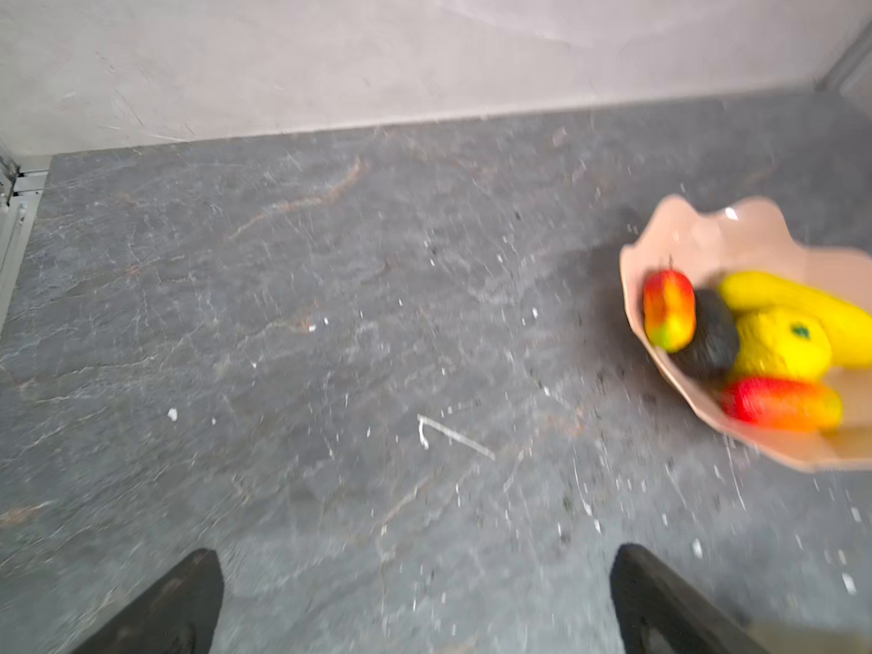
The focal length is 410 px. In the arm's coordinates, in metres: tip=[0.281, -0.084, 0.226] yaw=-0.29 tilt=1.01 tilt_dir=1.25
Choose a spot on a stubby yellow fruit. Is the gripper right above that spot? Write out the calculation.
Stubby yellow fruit: at (786, 349)
Spot straight below the gripper: (400, 602)
Offset right in the image ~ 0.311 m
Offset up in the image ~ 0.161 m
Image right, in the arm's axes = (cos(yaw), sin(yaw)) = (cos(-0.29), sin(-0.29)) = (0.958, -0.286)
Image up, in the arm's axes = (-sin(yaw), cos(yaw)) = (0.286, 0.958)
Move = offset right * image right + offset up * image up = 0.311 * (0.958, -0.286) + 0.161 * (0.286, 0.958) = (0.344, 0.065) m
Target = tip + move = (0.281, -0.084) + (0.344, 0.065) = (0.625, -0.019) m
Distance to move = sqrt(0.344**2 + 0.065**2) = 0.350 m
Lined up (within 0.02 m)? 0.350 >= 0.02, so no
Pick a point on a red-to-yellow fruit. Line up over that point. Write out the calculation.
Red-to-yellow fruit: at (669, 296)
Spot straight below the gripper: (400, 602)
Offset right in the image ~ 0.226 m
Offset up in the image ~ 0.206 m
Image right, in the arm's axes = (cos(yaw), sin(yaw)) = (cos(-0.29), sin(-0.29)) = (0.958, -0.286)
Image up, in the arm's axes = (-sin(yaw), cos(yaw)) = (0.286, 0.958)
Move = offset right * image right + offset up * image up = 0.226 * (0.958, -0.286) + 0.206 * (0.286, 0.958) = (0.275, 0.133) m
Target = tip + move = (0.281, -0.084) + (0.275, 0.133) = (0.556, 0.049) m
Distance to move = sqrt(0.275**2 + 0.133**2) = 0.305 m
Already lined up (within 0.02 m)? 0.305 >= 0.02, so no
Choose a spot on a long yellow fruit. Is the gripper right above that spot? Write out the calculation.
Long yellow fruit: at (859, 334)
Spot straight below the gripper: (400, 602)
Offset right in the image ~ 0.380 m
Offset up in the image ~ 0.174 m
Image right, in the arm's axes = (cos(yaw), sin(yaw)) = (cos(-0.29), sin(-0.29)) = (0.958, -0.286)
Image up, in the arm's axes = (-sin(yaw), cos(yaw)) = (0.286, 0.958)
Move = offset right * image right + offset up * image up = 0.380 * (0.958, -0.286) + 0.174 * (0.286, 0.958) = (0.414, 0.058) m
Target = tip + move = (0.281, -0.084) + (0.414, 0.058) = (0.695, -0.026) m
Distance to move = sqrt(0.414**2 + 0.058**2) = 0.418 m
Lined up (within 0.02 m)? 0.418 >= 0.02, so no
